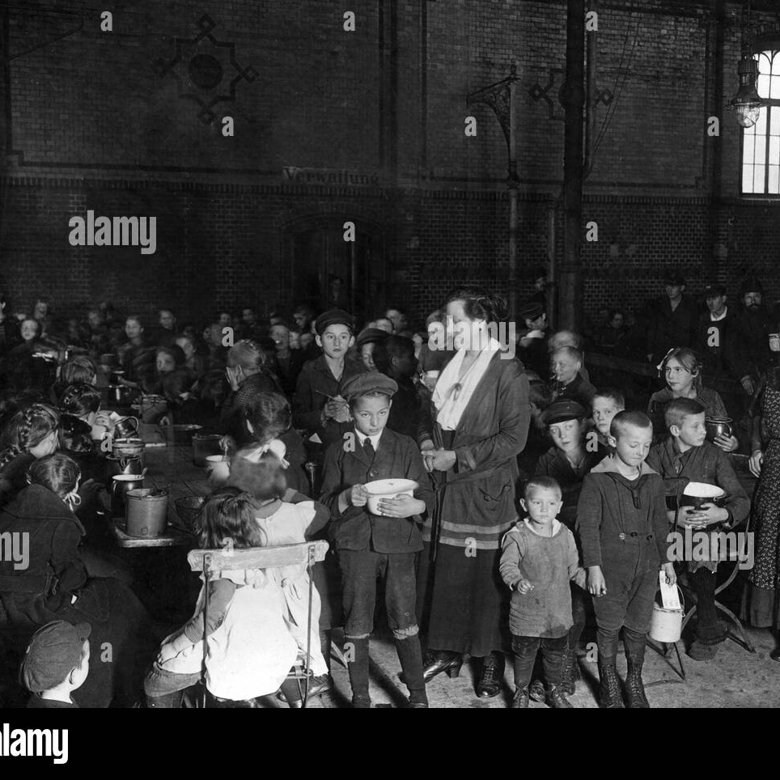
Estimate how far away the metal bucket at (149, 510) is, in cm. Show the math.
Edge pixels: (146, 488), (146, 539)
True size ≈ 21.5 cm
Apparent size = 539 - 488 = 51 px
Focal length ≈ 950 px
Distance = focal length · true size / apparent size = 950 · 21.5 / 51 = 400.5 cm
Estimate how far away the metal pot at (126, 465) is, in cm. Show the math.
Edge pixels: (111, 462), (143, 462)
True size ≈ 15.3 cm
Apparent size = 143 - 111 = 32 px
Distance = focal length · true size / apparent size = 950 · 15.3 / 32 = 454.2 cm
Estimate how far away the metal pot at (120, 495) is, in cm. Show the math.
Edge pixels: (124, 473), (124, 515)
True size ≈ 19.4 cm
Apparent size = 515 - 473 = 42 px
Distance = focal length · true size / apparent size = 950 · 19.4 / 42 = 438.8 cm
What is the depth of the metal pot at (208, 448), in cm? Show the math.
Edge pixels: (202, 434), (202, 467)
True size ≈ 16.0 cm
Apparent size = 467 - 434 = 33 px
Distance = focal length · true size / apparent size = 950 · 16.0 / 33 = 460.6 cm
